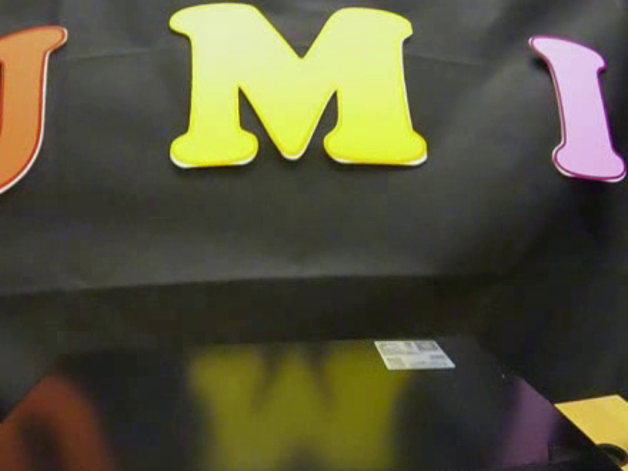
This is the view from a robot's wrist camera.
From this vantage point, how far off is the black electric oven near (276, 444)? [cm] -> 18.7 centimetres
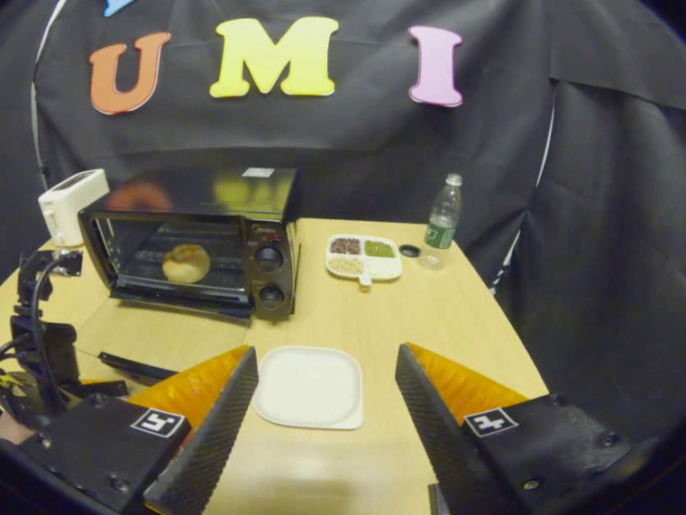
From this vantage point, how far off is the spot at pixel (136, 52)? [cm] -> 46.0 centimetres
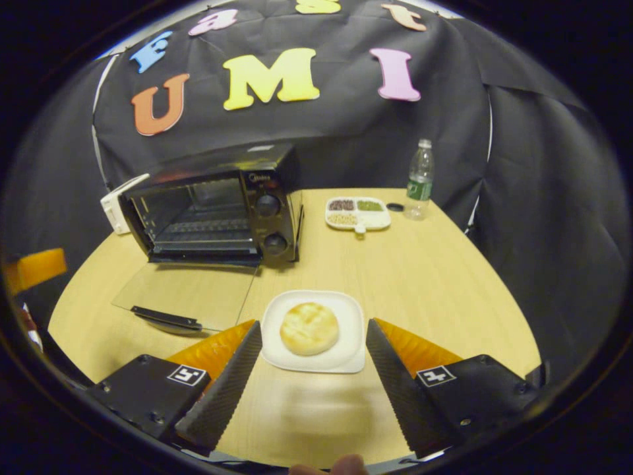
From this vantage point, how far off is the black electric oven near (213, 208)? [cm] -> 52.0 centimetres
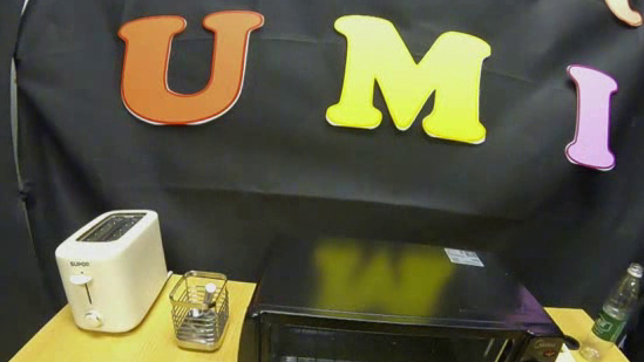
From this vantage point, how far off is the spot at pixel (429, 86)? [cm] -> 79.9 centimetres
